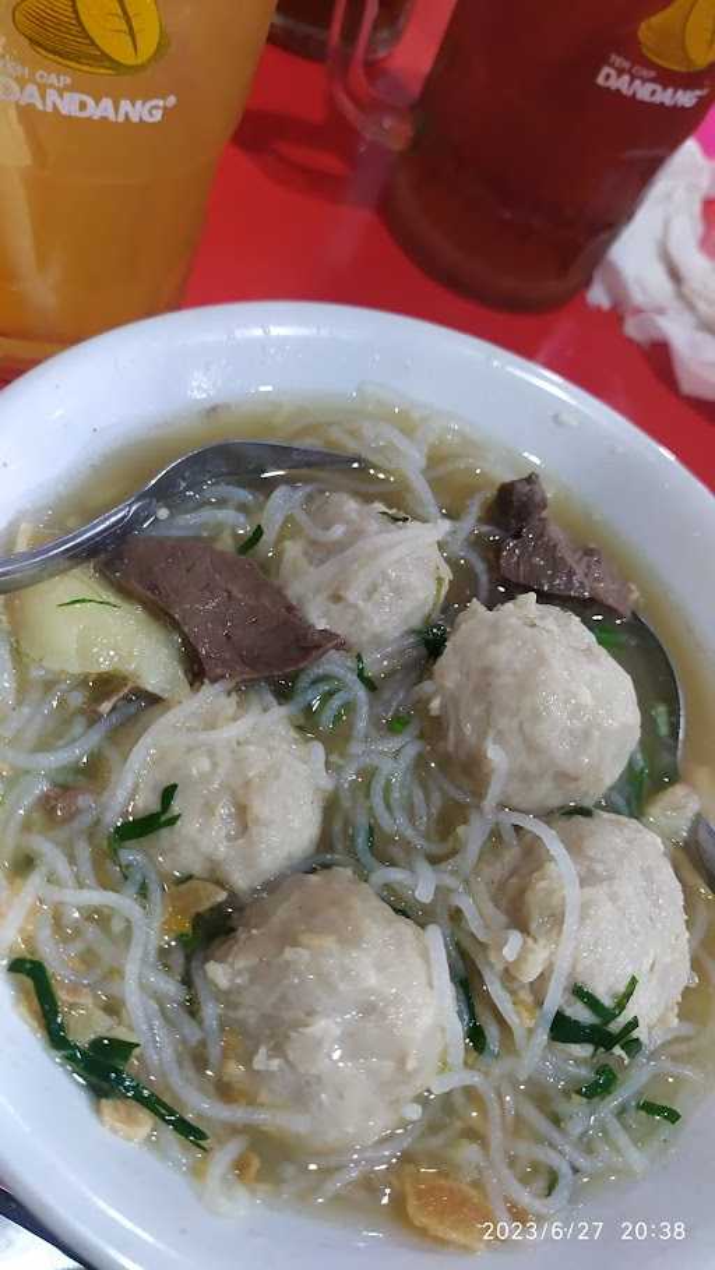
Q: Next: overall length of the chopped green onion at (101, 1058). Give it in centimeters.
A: 4.1 cm
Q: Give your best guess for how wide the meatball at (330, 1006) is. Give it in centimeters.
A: 4.3 cm
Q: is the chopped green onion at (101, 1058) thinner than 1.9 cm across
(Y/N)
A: Y
